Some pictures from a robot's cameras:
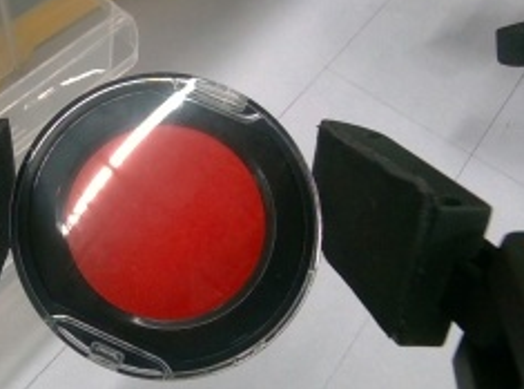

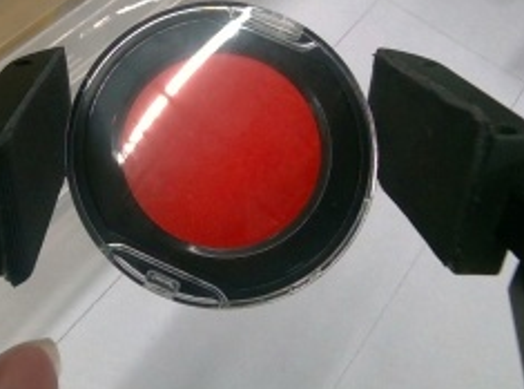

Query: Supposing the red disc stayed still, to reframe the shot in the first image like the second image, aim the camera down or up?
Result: Down
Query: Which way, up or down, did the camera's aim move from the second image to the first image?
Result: Up
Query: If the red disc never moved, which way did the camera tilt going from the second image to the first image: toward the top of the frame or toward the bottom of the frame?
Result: Toward the top of the frame
